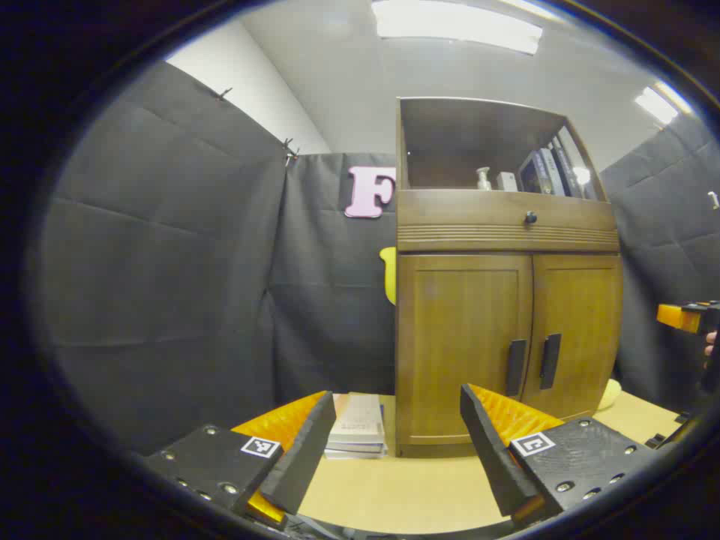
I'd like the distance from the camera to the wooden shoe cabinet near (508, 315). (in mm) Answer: About 430 mm.
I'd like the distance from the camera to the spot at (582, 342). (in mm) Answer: About 364 mm.
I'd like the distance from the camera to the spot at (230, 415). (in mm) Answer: About 638 mm.
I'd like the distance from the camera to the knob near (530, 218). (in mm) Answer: About 419 mm.
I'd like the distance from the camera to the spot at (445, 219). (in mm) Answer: About 486 mm.
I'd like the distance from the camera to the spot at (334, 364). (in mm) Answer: About 1007 mm.
